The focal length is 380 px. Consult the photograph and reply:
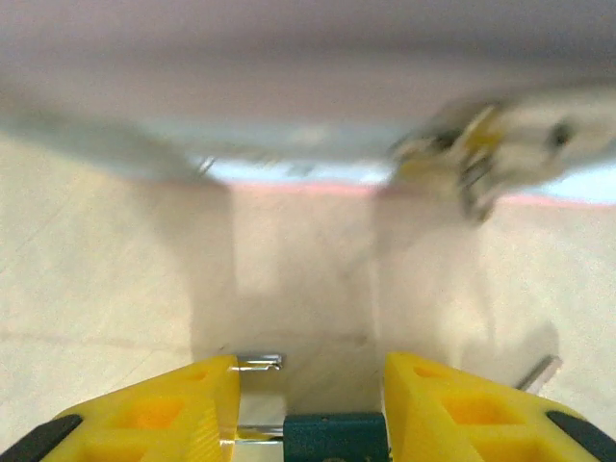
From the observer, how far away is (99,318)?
0.331 ft

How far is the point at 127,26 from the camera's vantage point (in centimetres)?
10.4

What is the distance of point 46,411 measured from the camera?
0.101m

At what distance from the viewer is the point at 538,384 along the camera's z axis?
0.092 meters

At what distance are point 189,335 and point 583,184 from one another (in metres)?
0.107

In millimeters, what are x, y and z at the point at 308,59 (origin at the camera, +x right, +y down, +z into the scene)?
(1, -46, 100)

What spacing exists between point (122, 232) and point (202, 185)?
0.083 feet

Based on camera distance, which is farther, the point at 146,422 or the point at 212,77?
the point at 212,77

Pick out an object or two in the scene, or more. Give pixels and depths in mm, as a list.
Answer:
- padlock [337, 428]: 88 mm
- pale table [106, 289]: 101 mm
- short bright metal stub [260, 363]: 97 mm
- pale blue tin box [241, 115]: 101 mm

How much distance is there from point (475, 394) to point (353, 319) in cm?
3.3

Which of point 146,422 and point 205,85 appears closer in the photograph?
point 146,422

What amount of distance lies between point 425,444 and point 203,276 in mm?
64

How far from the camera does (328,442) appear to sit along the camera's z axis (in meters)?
0.087

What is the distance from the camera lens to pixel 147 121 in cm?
10.2

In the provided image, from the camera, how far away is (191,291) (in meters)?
0.100

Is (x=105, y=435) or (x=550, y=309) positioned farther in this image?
(x=550, y=309)

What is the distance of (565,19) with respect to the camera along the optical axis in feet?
0.313

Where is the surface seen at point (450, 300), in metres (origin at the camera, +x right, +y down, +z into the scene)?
(0.037, 0.017, 0.095)
